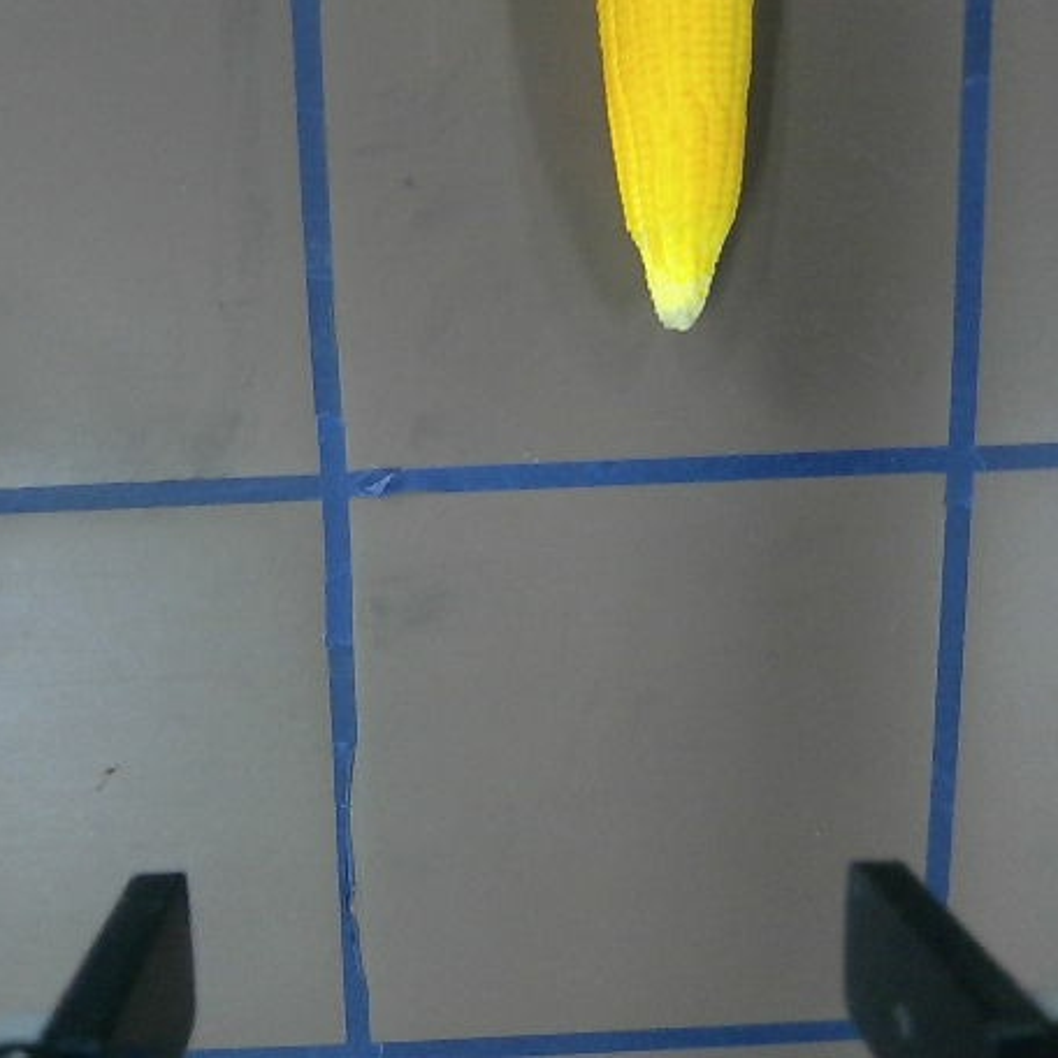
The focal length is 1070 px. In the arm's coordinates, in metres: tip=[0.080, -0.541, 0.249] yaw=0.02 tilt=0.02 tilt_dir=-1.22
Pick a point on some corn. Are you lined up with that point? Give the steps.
Corn: at (671, 1)
Where the gripper would land: (461, 578)
Error right in the image: about 0.068 m
Error up in the image: about 0.193 m
Image right, in the arm's axes = (cos(yaw), sin(yaw)) = (cos(0.02), sin(0.02)) = (1.000, 0.020)
Image up, in the arm's axes = (-sin(yaw), cos(yaw)) = (-0.020, 1.000)
Move = error right * image right + error up * image up = 0.068 * (1.000, 0.020) + 0.193 * (-0.020, 1.000) = (0.064, 0.194) m
New position = tip + move = (0.080, -0.541) + (0.064, 0.194) = (0.144, -0.347) m
Distance to move = sqrt(0.064^2 + 0.194^2) = 0.204 m
Lined up (within 0.02 m)? 0.204 >= 0.02, so no
